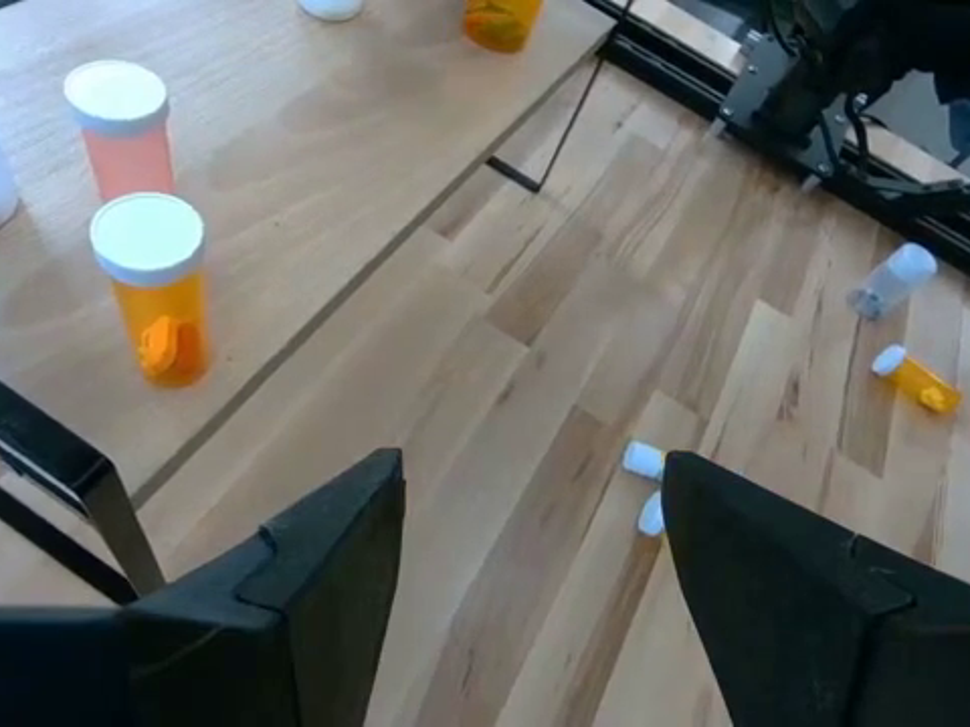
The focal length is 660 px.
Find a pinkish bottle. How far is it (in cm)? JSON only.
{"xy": [116, 93], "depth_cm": 18.5}
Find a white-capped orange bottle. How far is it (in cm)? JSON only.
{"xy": [148, 229], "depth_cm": 16.3}
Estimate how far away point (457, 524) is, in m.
0.366
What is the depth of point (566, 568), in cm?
37.0
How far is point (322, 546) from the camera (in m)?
0.071
